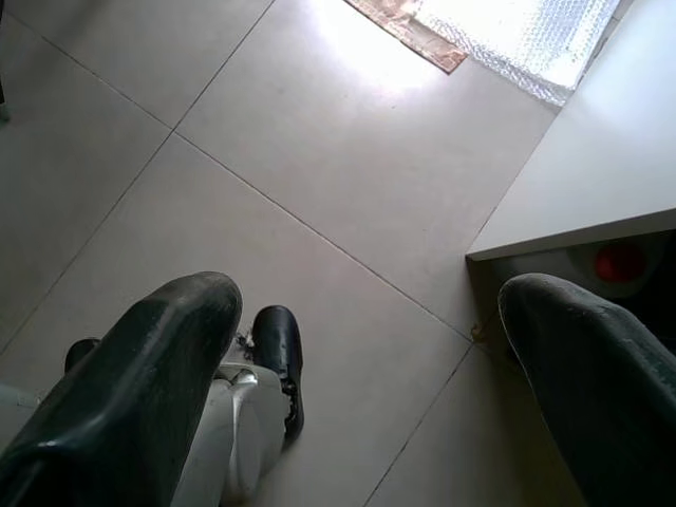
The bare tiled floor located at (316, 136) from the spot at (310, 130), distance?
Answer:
Around 1.5 centimetres
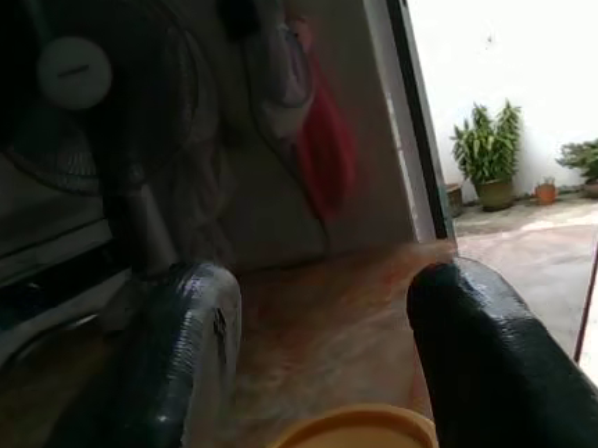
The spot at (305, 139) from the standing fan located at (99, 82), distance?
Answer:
Around 39.6 centimetres
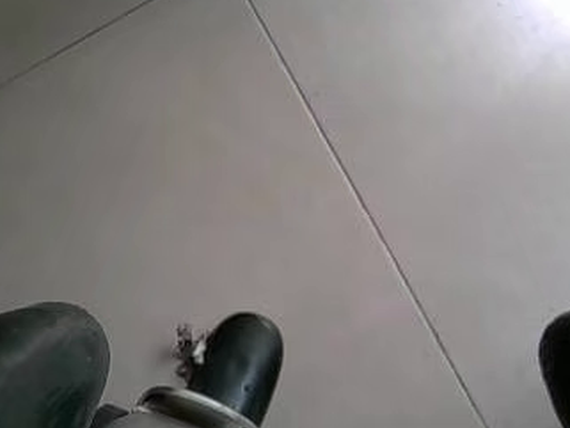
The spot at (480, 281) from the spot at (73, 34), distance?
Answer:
Around 43.1 centimetres
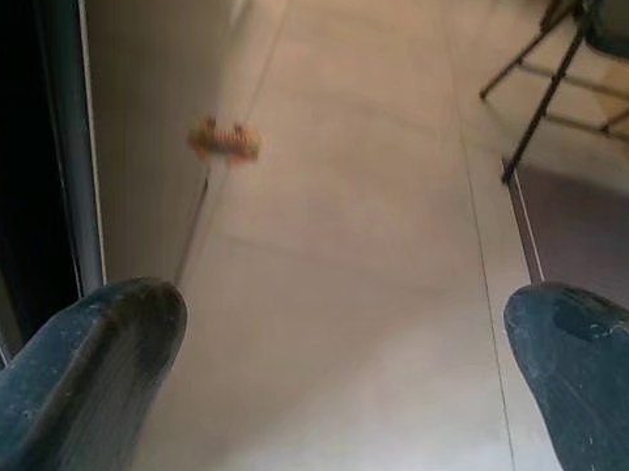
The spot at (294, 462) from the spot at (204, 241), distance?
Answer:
Around 44.9 centimetres
